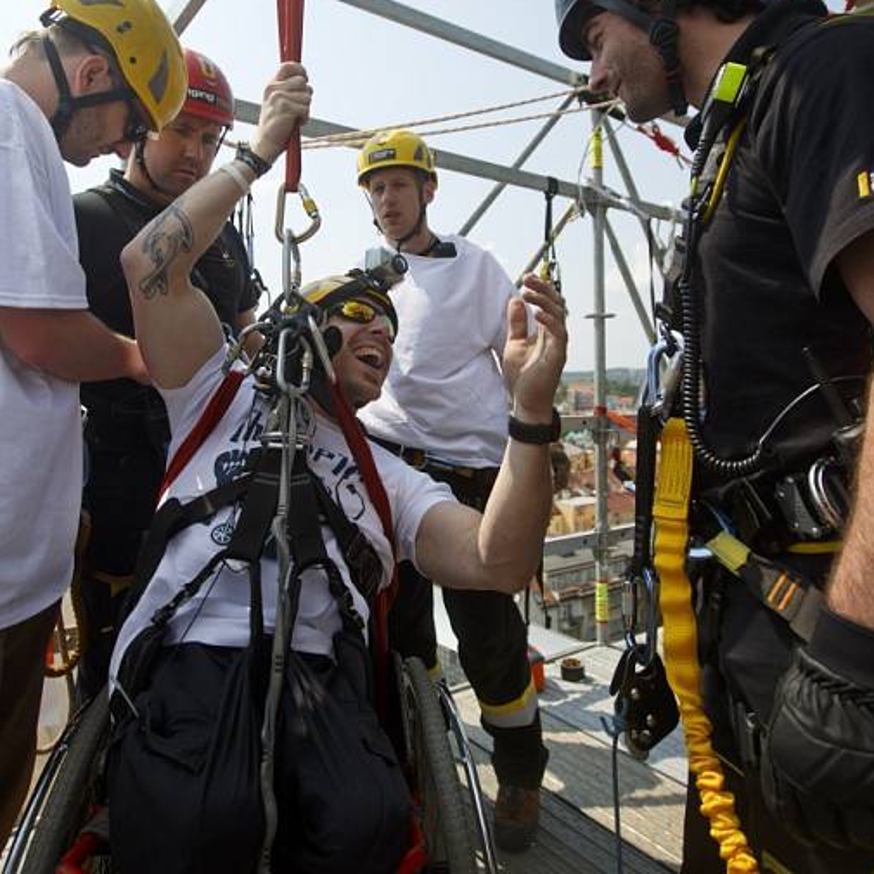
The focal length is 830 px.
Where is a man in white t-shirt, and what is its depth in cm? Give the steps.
Location: (456, 452)
Edges: (404, 130), (518, 847)
Size in pixels = sqrt((518 - 404)^2 + (847 - 130)^2) = 726 px
True size ≈ 177.3 cm
Depth = focal length * true size / size in pixels = 830 * 177.3 / 726 = 202.7 cm
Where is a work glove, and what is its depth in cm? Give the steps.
Location: (848, 741)
Edges: (847, 620), (850, 847)
Size in pixels = sqrt((850 - 847)^2 + (847 - 620)^2) = 227 px
True size ≈ 23.9 cm
Depth = focal length * true size / size in pixels = 830 * 23.9 / 227 = 87.4 cm
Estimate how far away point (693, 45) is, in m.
1.15
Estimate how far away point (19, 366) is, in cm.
114.0
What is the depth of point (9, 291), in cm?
106.9
